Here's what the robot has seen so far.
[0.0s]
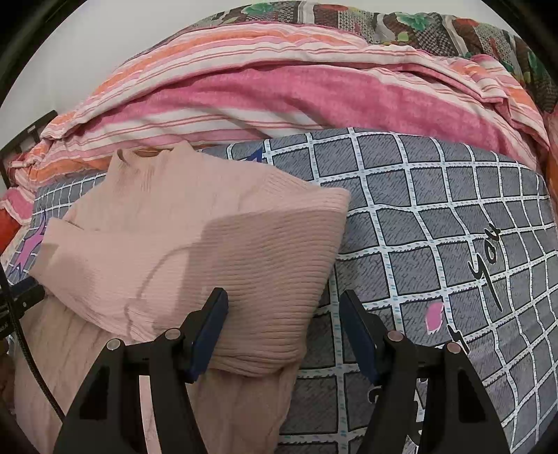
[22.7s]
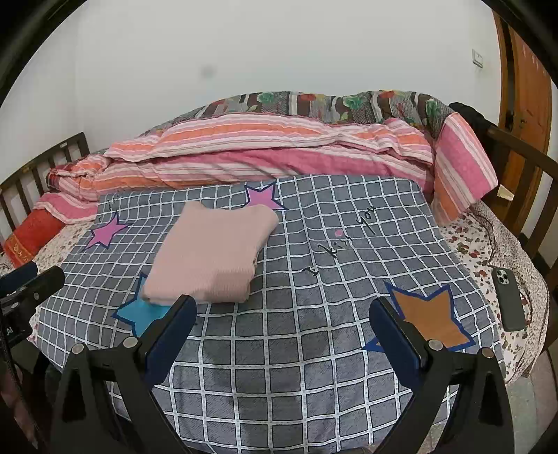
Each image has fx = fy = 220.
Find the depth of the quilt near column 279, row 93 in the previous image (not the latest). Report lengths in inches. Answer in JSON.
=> {"value_in": 7.2}
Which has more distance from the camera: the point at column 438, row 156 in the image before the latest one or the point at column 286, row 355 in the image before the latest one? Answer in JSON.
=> {"value": "point at column 438, row 156 in the image before the latest one"}
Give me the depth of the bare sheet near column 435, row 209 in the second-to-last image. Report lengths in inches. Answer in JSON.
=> {"value_in": 6.0}
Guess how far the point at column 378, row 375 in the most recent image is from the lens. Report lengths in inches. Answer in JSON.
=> {"value_in": 8.1}
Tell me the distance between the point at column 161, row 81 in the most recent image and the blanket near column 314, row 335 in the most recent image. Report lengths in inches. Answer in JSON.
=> {"value_in": 41.0}
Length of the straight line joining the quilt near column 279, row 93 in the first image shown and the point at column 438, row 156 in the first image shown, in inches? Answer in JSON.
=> {"value_in": 6.7}
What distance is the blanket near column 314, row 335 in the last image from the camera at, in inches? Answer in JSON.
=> {"value_in": 10.0}
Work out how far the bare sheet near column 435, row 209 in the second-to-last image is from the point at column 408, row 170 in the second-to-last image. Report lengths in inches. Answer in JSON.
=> {"value_in": 1.7}
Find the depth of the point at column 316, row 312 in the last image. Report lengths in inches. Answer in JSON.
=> {"value_in": 11.0}
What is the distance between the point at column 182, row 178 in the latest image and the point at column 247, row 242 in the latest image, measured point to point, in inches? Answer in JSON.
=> {"value_in": 14.4}
